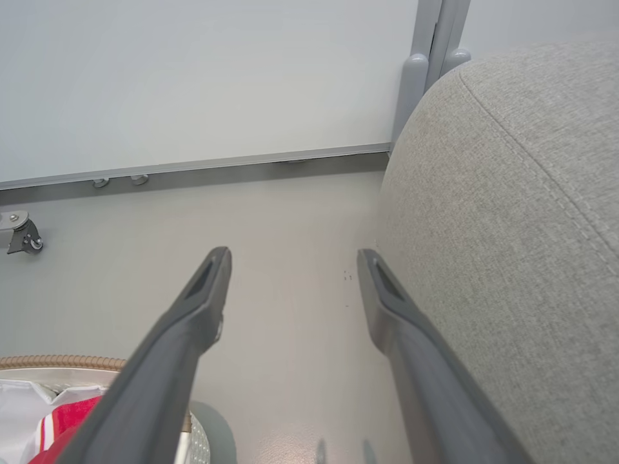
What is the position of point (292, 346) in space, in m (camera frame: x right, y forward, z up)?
(-0.024, 0.446, -0.161)

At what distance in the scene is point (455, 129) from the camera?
0.793 feet

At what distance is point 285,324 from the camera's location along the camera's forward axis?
0.469 meters

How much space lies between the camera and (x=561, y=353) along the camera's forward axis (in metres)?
0.145

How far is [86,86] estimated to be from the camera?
487 mm

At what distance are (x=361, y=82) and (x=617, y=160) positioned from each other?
432 millimetres

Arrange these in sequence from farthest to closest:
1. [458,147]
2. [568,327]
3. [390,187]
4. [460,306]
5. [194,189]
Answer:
1. [194,189]
2. [390,187]
3. [458,147]
4. [460,306]
5. [568,327]

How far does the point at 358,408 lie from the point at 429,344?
37.4 centimetres

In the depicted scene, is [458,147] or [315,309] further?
[315,309]

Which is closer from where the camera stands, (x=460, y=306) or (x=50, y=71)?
(x=460, y=306)

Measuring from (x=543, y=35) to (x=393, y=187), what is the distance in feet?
1.385

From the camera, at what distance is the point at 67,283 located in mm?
531

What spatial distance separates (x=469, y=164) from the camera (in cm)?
21.9

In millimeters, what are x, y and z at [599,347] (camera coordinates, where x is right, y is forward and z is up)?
(118, 134, -47)

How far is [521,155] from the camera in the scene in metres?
0.192

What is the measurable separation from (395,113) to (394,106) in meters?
0.013

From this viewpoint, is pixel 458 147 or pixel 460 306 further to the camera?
pixel 458 147

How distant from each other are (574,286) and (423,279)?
111 millimetres

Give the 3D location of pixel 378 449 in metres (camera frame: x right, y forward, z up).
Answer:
(0.079, 0.366, -0.248)

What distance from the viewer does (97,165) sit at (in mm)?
602

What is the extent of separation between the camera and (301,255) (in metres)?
0.551

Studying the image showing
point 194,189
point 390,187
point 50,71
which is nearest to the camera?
point 390,187

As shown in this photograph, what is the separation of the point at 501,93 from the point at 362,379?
1.148ft
